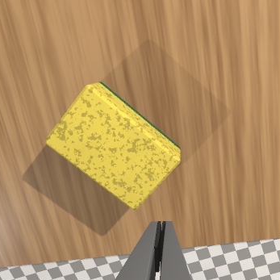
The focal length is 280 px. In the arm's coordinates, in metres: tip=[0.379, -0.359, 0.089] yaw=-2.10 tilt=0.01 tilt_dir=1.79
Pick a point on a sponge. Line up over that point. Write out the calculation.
Sponge: pixel (114, 144)
Where the gripper would land: (169, 169)
Error right in the image ~ -0.039 m
Error up in the image ~ 0.033 m
Image right, in the arm's axes = (cos(yaw), sin(yaw)) = (cos(-2.10), sin(-2.10)) = (-0.505, -0.863)
Image up, in the arm's axes = (-sin(yaw), cos(yaw)) = (0.863, -0.505)
Move = error right * image right + error up * image up = -0.039 * (-0.505, -0.863) + 0.033 * (0.863, -0.505) = (0.048, 0.017) m
New position = tip + move = (0.379, -0.359) + (0.048, 0.017) = (0.427, -0.342) m
Distance to move = sqrt(0.048**2 + 0.017**2) = 0.051 m
Lined up before moving (within 0.02 m)? 0.051 >= 0.02, so no
